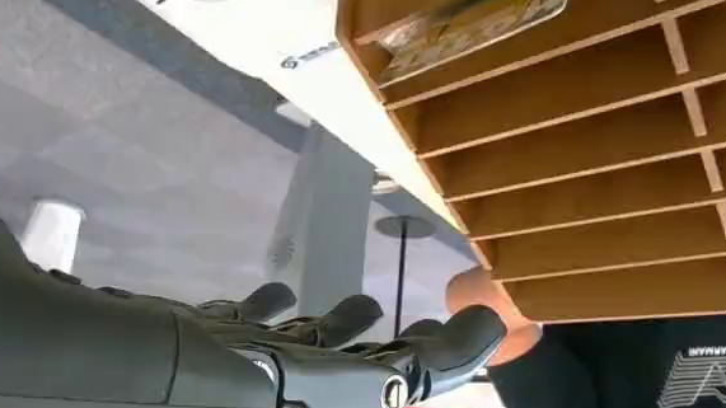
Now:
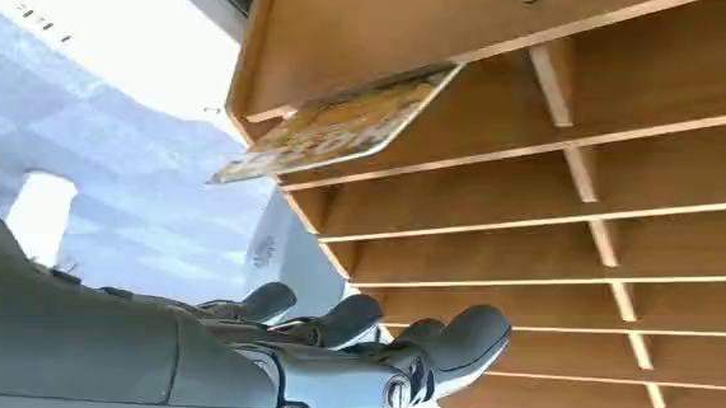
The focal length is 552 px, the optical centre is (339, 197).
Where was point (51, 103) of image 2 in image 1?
[59, 128]
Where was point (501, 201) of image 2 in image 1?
[596, 88]
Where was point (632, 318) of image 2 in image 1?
[719, 187]
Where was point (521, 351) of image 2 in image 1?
[608, 245]
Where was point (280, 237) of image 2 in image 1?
[299, 234]
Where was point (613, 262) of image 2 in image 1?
[703, 130]
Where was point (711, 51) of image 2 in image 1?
out of view
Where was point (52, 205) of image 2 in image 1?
[64, 231]
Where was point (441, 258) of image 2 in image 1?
[533, 160]
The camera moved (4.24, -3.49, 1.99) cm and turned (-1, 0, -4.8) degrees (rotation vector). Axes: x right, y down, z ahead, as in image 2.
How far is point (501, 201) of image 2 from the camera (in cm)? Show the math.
Match in image 1: (596, 88)
Lens distortion: small
With the camera's turn undone = (596, 88) rotated by (1, 0, 4.8) degrees = (605, 100)
Parallax in x = 605 − 501 = 104 px
Pixels from centre = 605 − 339 = 266 px
Depth = (focal length × move right − pixels from centre × move ahead) ÷ parallax = (552 × 4.24 − 266 × 1.99) ÷ 104 = (2340.48 − 529.34) ÷ 104 = 1811.14 ÷ 104 = 17.4 cm
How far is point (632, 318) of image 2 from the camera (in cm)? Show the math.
Match in image 1: (719, 187)
Lens distortion: small
With the camera's turn undone = (719, 187) rotated by (1, 0, 4.8) degrees = (719, 209)
Parallax in y = 209 − 318 = -109 px
Pixels from centre = 209 − 197 = 12 px
Depth = (focal length × move down − pixels from centre × move ahead) ÷ parallax = (552 × (-3.49) − 12 × 1.99) ÷ (-109) = (-1926.48 − 23.88) ÷ (-109) = -1950.36 ÷ (-109) = 17.9 cm
